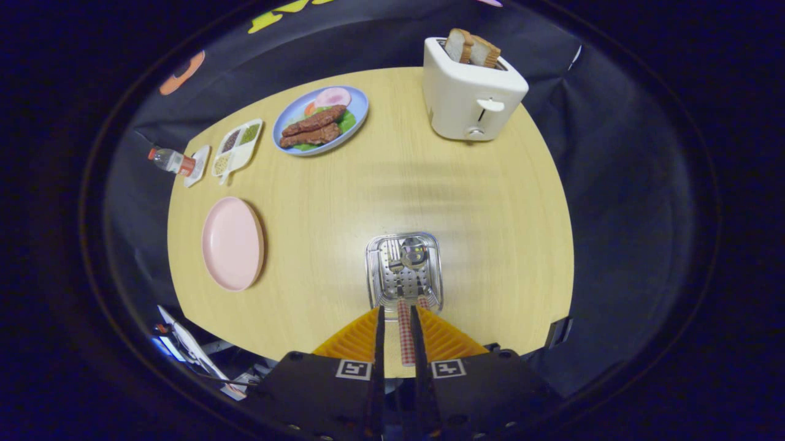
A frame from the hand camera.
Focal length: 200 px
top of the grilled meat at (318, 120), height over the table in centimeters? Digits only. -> 5.0
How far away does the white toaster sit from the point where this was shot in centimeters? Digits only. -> 19.8
